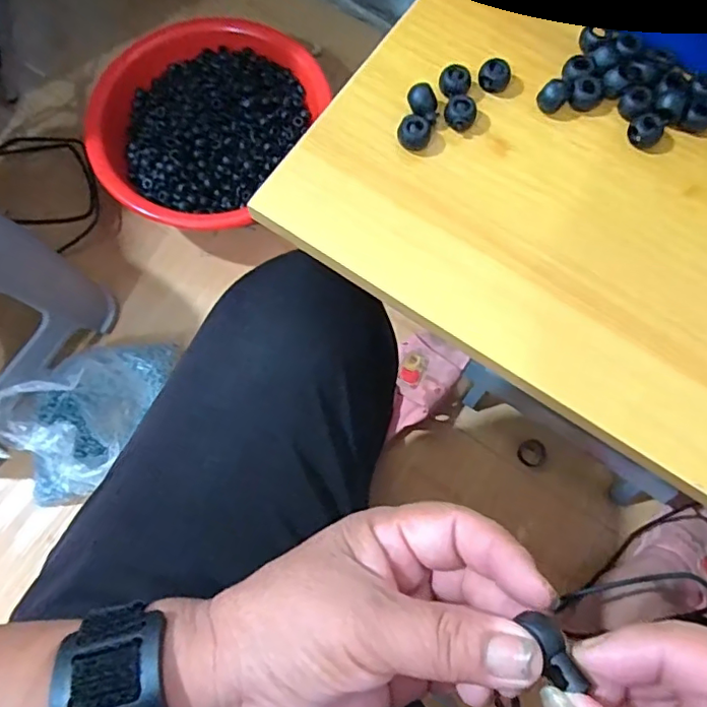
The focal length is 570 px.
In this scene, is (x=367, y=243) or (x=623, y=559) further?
(x=623, y=559)

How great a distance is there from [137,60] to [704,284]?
2.630ft

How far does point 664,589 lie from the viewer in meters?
0.628

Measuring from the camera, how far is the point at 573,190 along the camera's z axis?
303 millimetres

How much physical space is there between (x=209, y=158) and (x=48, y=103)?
16.03 inches

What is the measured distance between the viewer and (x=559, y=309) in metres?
0.288

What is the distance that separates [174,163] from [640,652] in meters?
0.745

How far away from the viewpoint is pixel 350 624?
0.592 ft

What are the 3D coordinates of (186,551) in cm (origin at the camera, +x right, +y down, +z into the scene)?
(-9.1, 10.7, 30.9)

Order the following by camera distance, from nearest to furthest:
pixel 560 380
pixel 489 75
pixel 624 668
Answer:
pixel 624 668, pixel 560 380, pixel 489 75

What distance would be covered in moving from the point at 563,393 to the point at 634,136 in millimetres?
149

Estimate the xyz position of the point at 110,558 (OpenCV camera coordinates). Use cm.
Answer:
(-13.2, 11.1, 30.9)

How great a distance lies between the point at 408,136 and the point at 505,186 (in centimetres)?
5.8

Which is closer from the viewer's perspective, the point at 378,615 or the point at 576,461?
the point at 378,615

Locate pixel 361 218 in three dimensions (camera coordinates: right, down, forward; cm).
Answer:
(0.4, -7.2, 30.5)

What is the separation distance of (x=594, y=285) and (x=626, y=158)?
77mm

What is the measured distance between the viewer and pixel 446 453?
2.557ft

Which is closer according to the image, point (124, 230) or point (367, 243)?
point (367, 243)

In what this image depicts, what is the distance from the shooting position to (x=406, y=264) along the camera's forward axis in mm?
300

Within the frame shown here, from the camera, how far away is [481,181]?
0.307 m

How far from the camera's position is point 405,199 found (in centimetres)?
30.8

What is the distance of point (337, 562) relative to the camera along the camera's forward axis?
0.202m

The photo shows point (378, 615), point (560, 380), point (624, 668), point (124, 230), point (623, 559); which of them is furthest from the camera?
point (124, 230)
